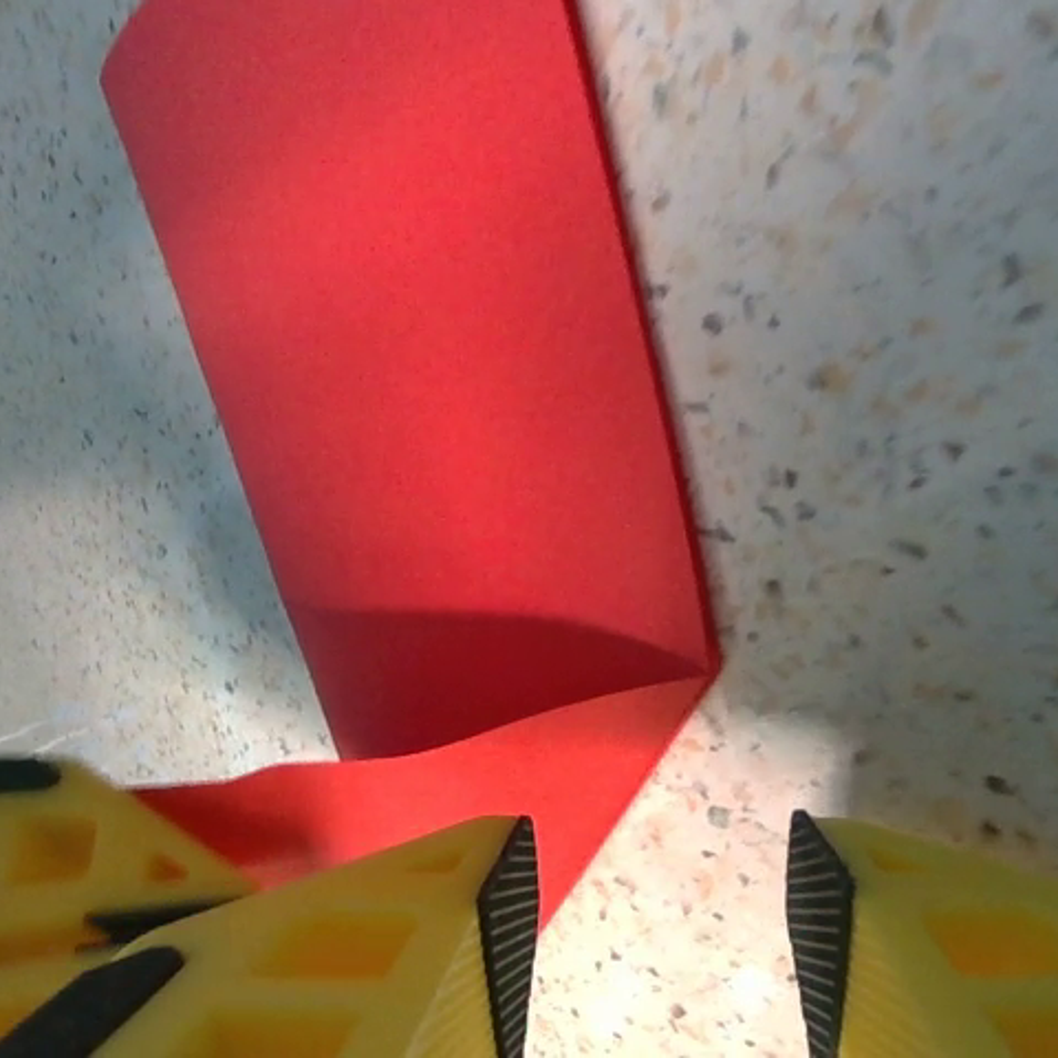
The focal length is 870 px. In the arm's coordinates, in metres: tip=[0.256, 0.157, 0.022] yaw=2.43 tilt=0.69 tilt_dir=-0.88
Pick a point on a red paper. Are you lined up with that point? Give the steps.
Red paper: pixel (375, 177)
Where the gripper would land if lowered straight down: (748, 785)
Offset right in the image ≈ -0.059 m
Offset up in the image ≈ 0.070 m
Image right, in the arm's axes = (cos(yaw), sin(yaw)) = (cos(2.43), sin(2.43)) = (-0.757, 0.653)
Image up, in the arm's axes = (-sin(yaw), cos(yaw)) = (-0.653, -0.757)
Move = offset right * image right + offset up * image up = -0.059 * (-0.757, 0.653) + 0.070 * (-0.653, -0.757) = (-0.001, -0.092) m
New position = tip + move = (0.256, 0.157) + (-0.001, -0.092) = (0.255, 0.065) m
Distance to move = sqrt((-0.001)^2 + (-0.092)^2) = 0.092 m
Lined up (within 0.02 m)? 0.092 >= 0.02, so no
